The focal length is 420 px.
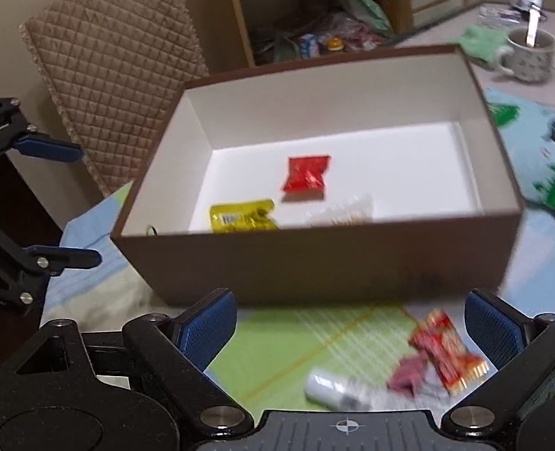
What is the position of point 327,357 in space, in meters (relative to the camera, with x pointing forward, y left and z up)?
(0.365, -0.042, -0.117)

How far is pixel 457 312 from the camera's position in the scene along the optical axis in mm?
359

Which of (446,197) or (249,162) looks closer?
(446,197)

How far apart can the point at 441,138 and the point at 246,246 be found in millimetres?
296

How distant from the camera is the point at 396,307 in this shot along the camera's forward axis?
14.93 inches

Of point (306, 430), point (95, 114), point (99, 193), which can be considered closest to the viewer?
point (306, 430)

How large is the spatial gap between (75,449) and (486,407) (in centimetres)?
6.3

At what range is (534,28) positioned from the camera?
538mm

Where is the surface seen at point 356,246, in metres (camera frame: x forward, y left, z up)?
(0.316, -0.059, -0.016)

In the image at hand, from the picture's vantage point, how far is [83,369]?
72 millimetres

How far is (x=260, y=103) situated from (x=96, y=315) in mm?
320

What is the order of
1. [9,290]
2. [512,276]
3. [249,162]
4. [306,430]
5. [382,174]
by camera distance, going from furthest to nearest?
[249,162] > [382,174] > [512,276] > [9,290] > [306,430]

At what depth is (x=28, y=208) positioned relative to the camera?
1.380 meters

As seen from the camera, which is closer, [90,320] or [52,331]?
[52,331]

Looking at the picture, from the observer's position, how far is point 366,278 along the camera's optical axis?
1.158ft

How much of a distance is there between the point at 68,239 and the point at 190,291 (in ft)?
0.830

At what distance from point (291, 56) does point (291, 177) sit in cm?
83.0

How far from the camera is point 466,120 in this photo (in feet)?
1.451

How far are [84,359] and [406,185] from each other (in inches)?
16.86

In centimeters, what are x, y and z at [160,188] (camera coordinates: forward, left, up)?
(44.5, 12.6, 3.7)

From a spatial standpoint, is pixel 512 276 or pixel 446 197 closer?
pixel 512 276

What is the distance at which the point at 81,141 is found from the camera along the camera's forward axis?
3.326ft

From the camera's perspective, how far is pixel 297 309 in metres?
0.404
